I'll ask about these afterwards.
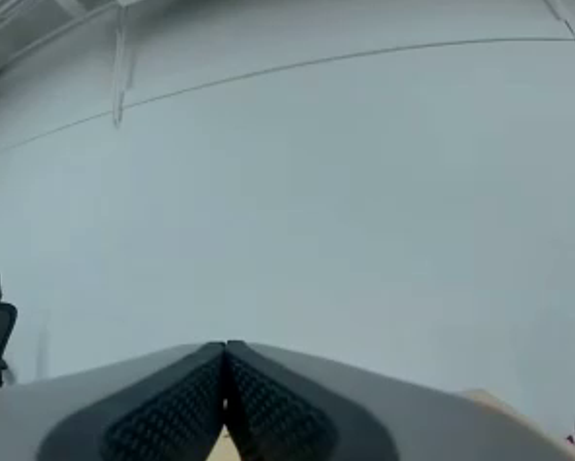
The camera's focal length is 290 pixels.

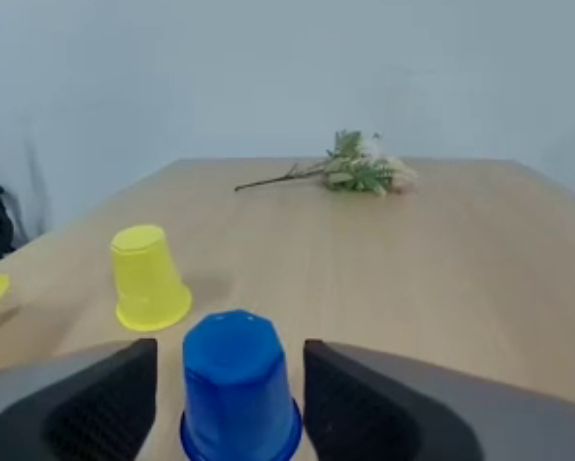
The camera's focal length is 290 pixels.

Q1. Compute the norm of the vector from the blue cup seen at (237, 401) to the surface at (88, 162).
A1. 4.1 feet.

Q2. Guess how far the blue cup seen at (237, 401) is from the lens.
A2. 0.4 feet.

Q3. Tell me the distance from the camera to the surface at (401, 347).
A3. 0.8 feet.

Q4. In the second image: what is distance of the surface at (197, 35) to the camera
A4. 2.6 feet.

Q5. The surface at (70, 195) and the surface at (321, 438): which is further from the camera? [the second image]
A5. The surface at (70, 195).

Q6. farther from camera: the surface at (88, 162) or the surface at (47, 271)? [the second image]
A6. The surface at (88, 162).

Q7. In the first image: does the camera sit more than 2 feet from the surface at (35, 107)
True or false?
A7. True.

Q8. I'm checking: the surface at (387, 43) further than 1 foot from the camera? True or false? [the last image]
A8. True.

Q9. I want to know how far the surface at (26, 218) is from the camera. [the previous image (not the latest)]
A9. 4.4 feet.

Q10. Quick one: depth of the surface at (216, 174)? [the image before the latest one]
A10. 4.0 feet.

